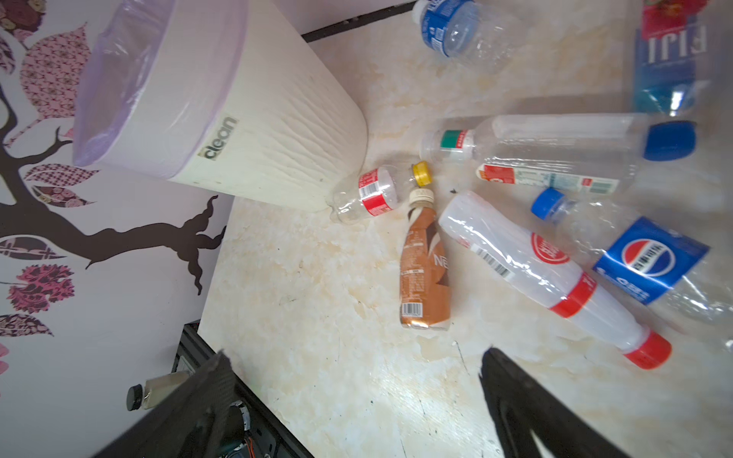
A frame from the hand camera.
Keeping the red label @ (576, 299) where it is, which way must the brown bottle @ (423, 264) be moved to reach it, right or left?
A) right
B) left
A)
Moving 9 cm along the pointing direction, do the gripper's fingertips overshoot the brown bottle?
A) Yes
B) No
B)
